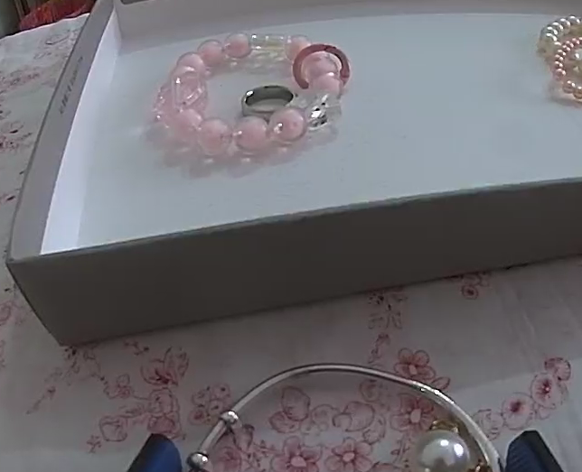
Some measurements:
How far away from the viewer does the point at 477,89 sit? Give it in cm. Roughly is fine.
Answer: about 22 cm
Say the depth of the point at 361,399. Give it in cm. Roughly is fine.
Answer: about 13 cm
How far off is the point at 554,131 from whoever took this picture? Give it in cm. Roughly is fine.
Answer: about 20 cm
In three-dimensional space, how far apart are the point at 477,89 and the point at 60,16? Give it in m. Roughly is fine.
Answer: about 1.84 m
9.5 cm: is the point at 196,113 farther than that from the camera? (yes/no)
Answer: yes
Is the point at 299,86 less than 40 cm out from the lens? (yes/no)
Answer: yes
